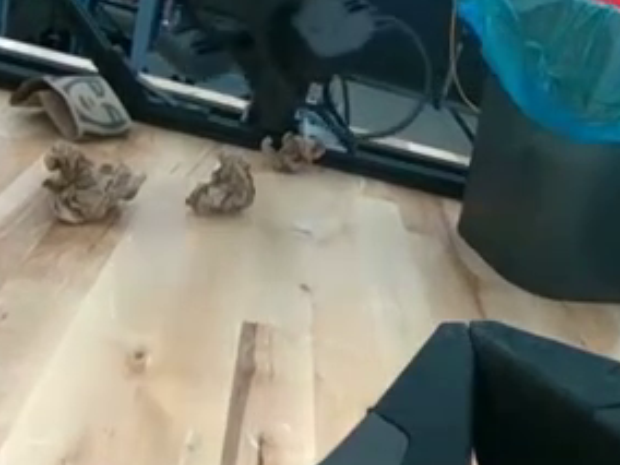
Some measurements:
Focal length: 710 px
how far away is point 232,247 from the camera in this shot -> around 532 millimetres
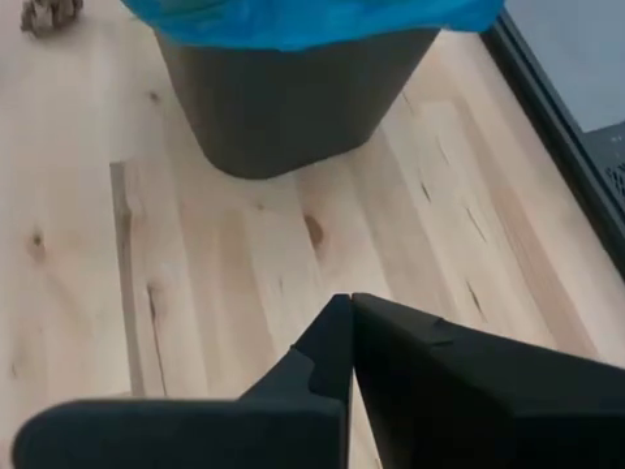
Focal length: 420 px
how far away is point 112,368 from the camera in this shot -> around 253 millimetres
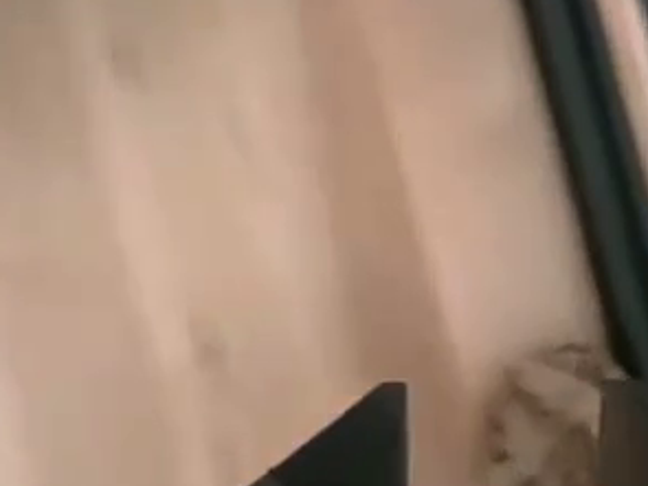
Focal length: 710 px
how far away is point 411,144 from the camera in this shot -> around 227 millimetres
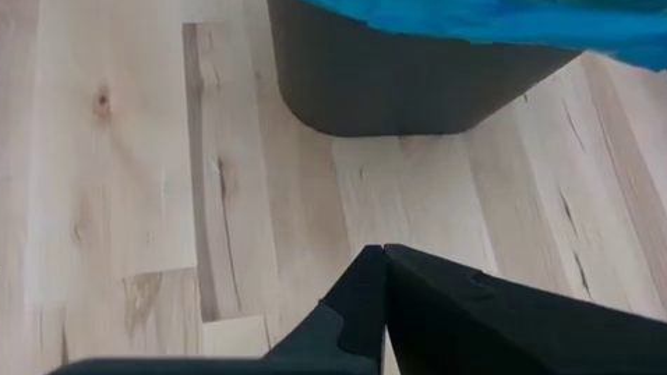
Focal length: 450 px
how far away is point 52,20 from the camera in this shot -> around 296 millimetres
